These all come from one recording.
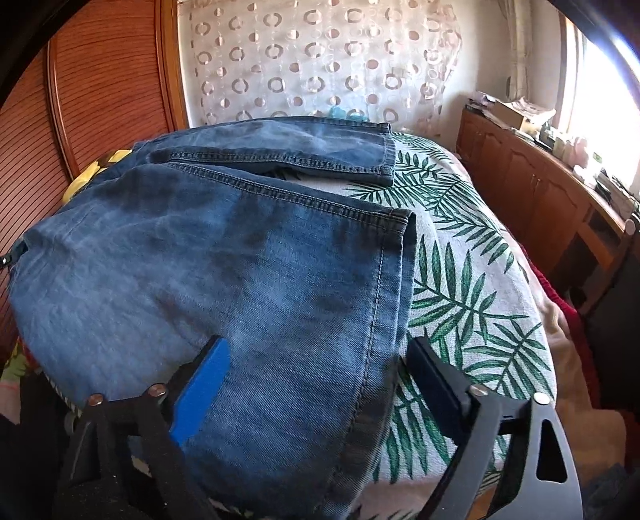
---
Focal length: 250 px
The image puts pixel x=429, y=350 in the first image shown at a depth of 8 centimetres.
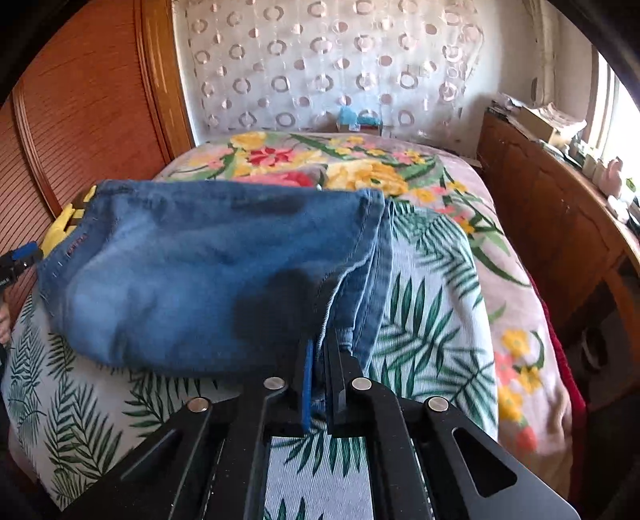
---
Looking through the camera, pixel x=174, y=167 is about 85 centimetres away.
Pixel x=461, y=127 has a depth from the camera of 140 centimetres.
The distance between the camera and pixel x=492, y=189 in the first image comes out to 127 centimetres.
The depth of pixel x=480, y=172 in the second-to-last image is 138 centimetres.
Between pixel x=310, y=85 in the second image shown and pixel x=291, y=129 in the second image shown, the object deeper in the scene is pixel x=291, y=129 in the second image shown.
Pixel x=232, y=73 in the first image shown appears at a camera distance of 151 centimetres.
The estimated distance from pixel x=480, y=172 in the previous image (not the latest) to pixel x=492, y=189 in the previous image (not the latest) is 21 centimetres.
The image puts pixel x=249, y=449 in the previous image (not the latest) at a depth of 7 centimetres.
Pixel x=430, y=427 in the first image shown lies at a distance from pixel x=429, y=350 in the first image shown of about 3 centimetres.
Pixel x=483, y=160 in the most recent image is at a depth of 141 centimetres.
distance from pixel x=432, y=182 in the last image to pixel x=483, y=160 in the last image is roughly 115 centimetres
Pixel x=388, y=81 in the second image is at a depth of 133 centimetres.
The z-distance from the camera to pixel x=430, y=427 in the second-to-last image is 7 centimetres.
